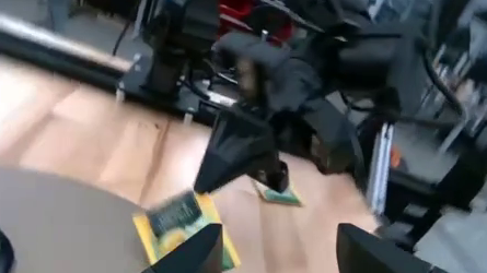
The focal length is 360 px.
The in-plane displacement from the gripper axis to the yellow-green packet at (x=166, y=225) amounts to 78 mm left and 80 mm down.
